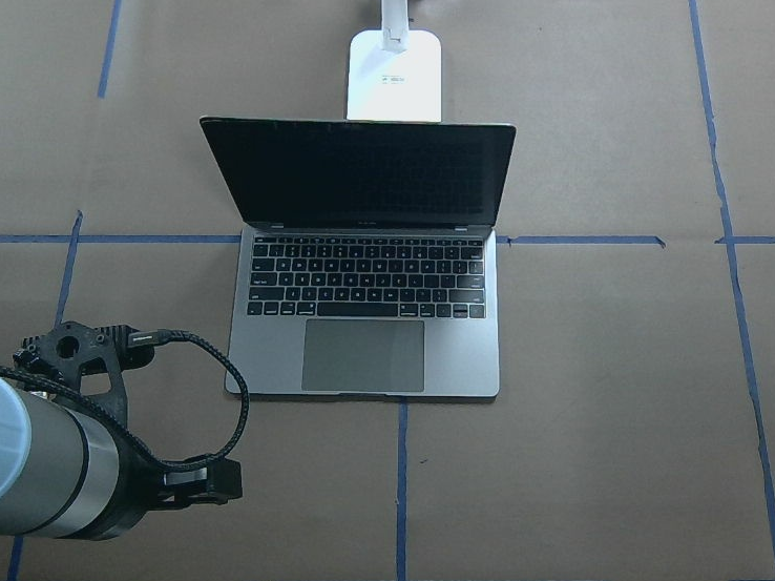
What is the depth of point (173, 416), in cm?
81.9
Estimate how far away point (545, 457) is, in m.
0.803
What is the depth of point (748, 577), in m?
0.762
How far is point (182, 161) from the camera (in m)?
0.933
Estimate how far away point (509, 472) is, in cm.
79.8
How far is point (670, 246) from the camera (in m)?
0.896
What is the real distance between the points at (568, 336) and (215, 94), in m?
0.560
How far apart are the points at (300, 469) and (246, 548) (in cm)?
9.8
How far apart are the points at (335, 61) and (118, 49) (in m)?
0.292
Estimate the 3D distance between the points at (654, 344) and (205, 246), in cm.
54.8
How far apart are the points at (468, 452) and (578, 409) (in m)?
0.133
